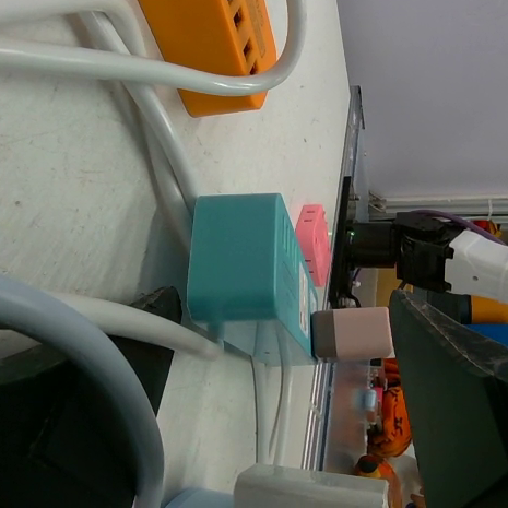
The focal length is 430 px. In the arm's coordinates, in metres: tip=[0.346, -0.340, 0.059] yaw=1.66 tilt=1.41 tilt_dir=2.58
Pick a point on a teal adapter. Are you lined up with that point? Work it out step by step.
Teal adapter: at (252, 295)
Going straight down, the gripper lands at: (281, 298)
Error right in the image ≈ -0.010 m
Error up in the image ≈ 0.001 m
Image right, in the arm's axes = (cos(yaw), sin(yaw)) = (cos(1.66), sin(1.66)) = (-0.089, 0.996)
Image up, in the arm's axes = (-sin(yaw), cos(yaw)) = (-0.996, -0.089)
Move = error right × image right + error up × image up = -0.010 × (-0.089, 0.996) + 0.001 × (-0.996, -0.089) = (0.000, -0.010) m
Target = tip + move = (0.346, -0.340) + (0.000, -0.010) = (0.346, -0.350) m
Distance to move = √(0.000² + (-0.010)²) = 0.010 m
Lined up (within 0.02 m)? 0.010 < 0.02, so yes
